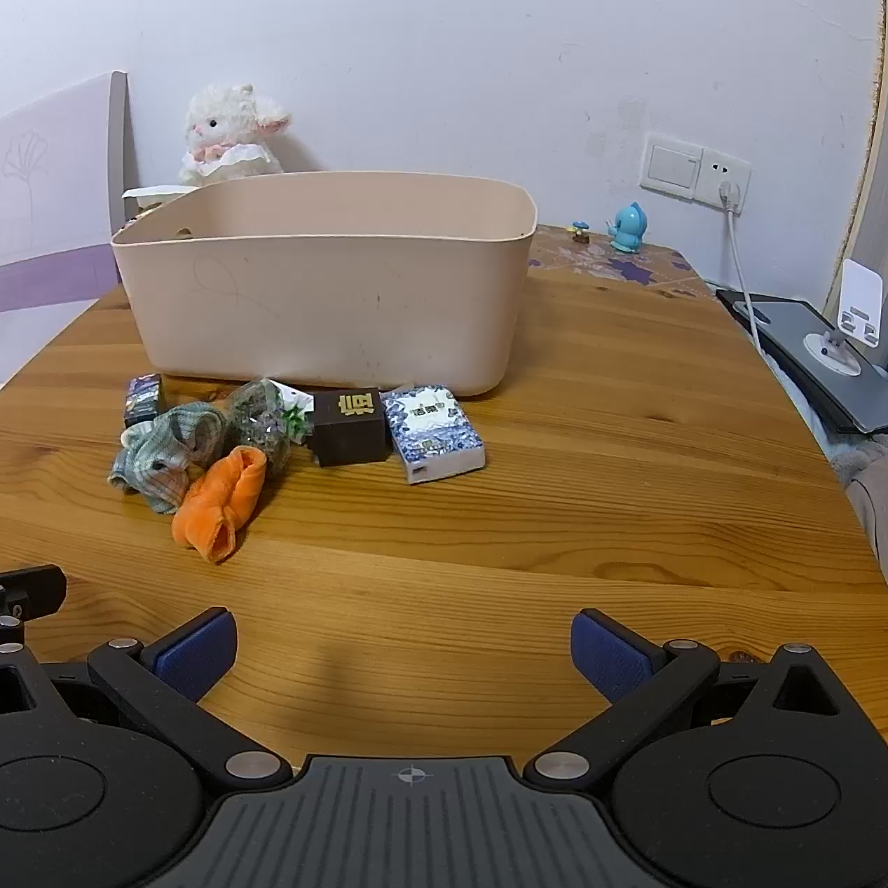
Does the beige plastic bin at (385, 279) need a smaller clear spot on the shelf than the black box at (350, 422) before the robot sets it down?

No.

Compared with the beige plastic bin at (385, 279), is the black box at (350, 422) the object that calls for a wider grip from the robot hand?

No.

